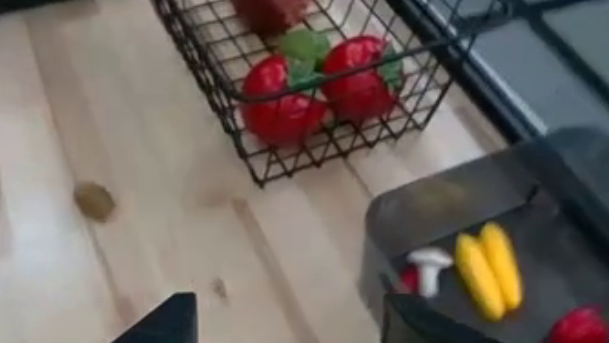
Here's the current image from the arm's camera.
[request] Work out how far point (44, 325) is from the camera's viewpoint. In mm, please. A rough figure will do. Return JSON.
[reply] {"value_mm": 385}
[request] Work out how far point (223, 166) is from the camera's viewpoint. In mm, please. A rough figure will do. Return JSON.
[reply] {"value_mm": 485}
[request] Work out how far point (166, 24) is from the camera's viewpoint. In mm, please. A rough figure will do. Return JSON.
[reply] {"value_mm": 584}
[request] Work out how far point (602, 33) is from the camera's viewpoint. In mm, please. A rough figure will do. Return JSON.
[reply] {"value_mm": 2016}
[request] Work out how far point (323, 159) is from the camera's viewpoint. In mm, please. A rough figure will do. Return JSON.
[reply] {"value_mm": 493}
